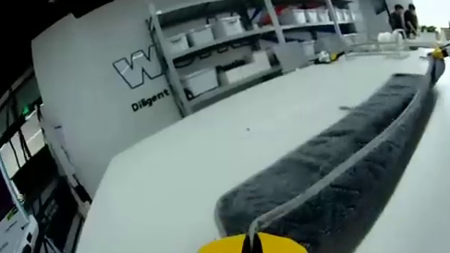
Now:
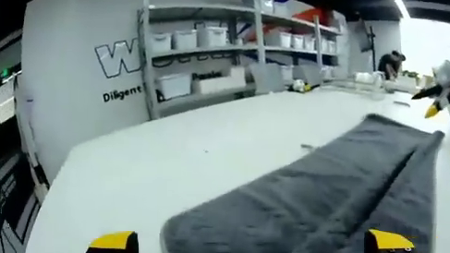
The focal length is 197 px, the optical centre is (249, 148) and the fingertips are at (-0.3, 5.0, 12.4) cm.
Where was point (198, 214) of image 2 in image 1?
[250, 188]
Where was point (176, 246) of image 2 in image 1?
[233, 222]
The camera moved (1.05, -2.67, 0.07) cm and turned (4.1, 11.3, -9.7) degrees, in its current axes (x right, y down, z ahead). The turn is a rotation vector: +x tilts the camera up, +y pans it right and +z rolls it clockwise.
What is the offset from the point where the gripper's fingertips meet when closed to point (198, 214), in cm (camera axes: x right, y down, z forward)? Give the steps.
In image 1: (250, 188)
Lens distortion: too large to triangulate
Depth by eye ≈ 25.8 cm
Right of the camera ≈ -7.2 cm
Down from the camera ≈ 9.3 cm
From the fingertips = (right, down, depth) - fingertips = (-7.2, 9.3, 25.8) - (-0.3, 5.0, 12.4) = (-6.9, 4.3, 13.4) cm
Between the fingers? no
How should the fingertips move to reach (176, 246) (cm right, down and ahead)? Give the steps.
In image 1: (233, 222)
Lens distortion: too large to triangulate
Depth by eye ≈ 20.1 cm
Right of the camera ≈ -8.8 cm
Down from the camera ≈ 11.7 cm
From the fingertips = (right, down, depth) - fingertips = (-8.8, 11.7, 20.1) - (-0.3, 5.0, 12.4) = (-8.5, 6.7, 7.7) cm
Between the fingers? no
